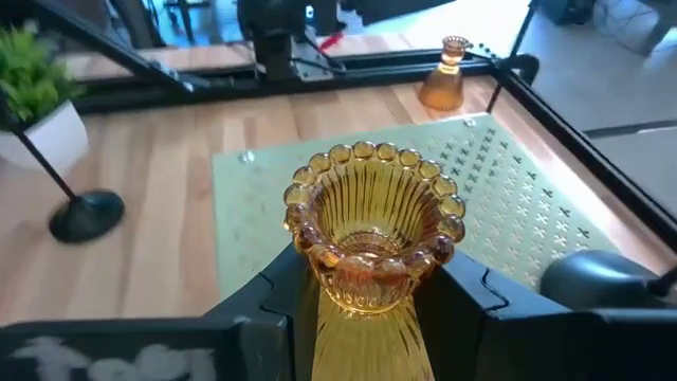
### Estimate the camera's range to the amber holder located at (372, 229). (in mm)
102 mm

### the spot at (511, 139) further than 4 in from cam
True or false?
true

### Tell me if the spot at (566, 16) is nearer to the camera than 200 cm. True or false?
false

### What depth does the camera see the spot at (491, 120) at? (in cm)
27.0 cm

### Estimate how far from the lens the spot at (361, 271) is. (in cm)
7.0 cm

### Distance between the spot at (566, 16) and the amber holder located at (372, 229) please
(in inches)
147.0 in

